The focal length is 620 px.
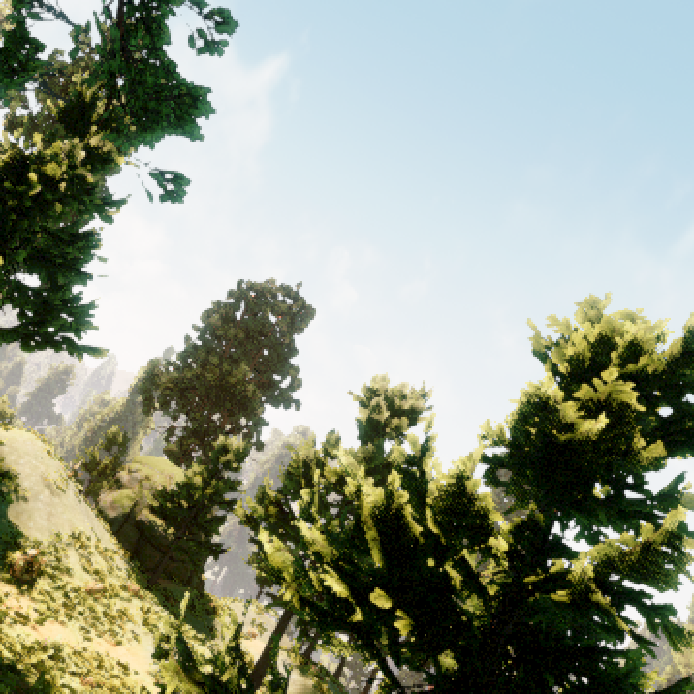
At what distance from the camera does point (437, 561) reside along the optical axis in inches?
131

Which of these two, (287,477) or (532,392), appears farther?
(287,477)

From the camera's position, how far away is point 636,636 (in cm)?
316

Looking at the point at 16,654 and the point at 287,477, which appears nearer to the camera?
the point at 16,654

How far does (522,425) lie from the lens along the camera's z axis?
3.61 metres

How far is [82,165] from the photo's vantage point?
16.0 meters

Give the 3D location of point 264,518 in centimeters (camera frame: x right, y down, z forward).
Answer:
(-287, 575, 2046)

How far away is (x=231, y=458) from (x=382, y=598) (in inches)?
794

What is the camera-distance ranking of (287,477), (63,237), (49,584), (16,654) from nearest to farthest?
(16,654), (49,584), (63,237), (287,477)

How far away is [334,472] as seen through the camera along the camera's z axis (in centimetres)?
1909

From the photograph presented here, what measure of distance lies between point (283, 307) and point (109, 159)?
29.9 meters

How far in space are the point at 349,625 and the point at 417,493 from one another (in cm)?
79

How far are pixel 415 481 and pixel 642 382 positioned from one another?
4.83 feet

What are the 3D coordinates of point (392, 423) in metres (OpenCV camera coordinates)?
(1.36, 2.58, 21.16)

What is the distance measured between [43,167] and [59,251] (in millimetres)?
2806

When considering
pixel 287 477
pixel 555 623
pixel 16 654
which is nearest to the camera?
pixel 555 623

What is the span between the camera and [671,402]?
386cm

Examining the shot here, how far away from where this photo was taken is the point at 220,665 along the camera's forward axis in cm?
342

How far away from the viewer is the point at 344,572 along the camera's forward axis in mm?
3312

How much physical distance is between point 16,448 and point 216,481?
7.10 metres

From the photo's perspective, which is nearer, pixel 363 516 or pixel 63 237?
pixel 363 516

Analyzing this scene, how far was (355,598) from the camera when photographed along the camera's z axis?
3040mm

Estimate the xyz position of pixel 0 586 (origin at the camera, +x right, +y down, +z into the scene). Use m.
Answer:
(-7.94, 5.50, 13.10)
